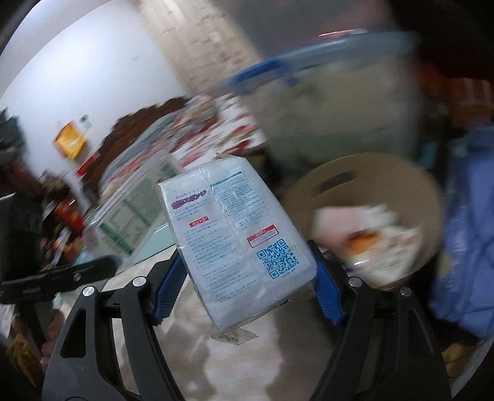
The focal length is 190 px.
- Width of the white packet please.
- 57 mm
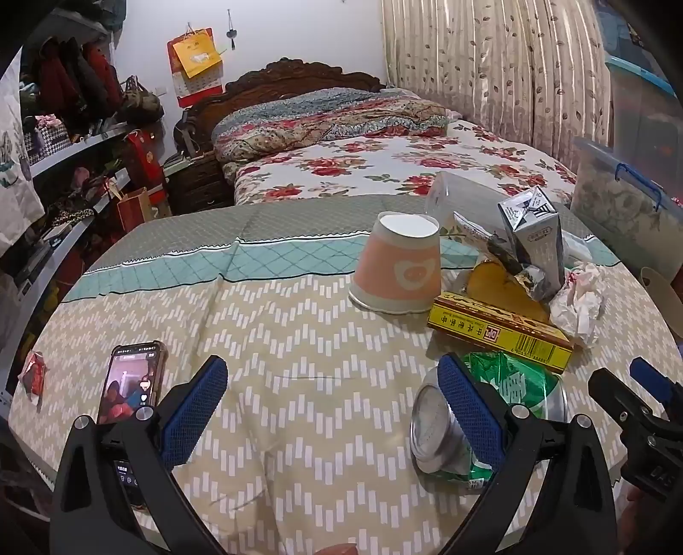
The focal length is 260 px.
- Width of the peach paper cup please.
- 72 mm
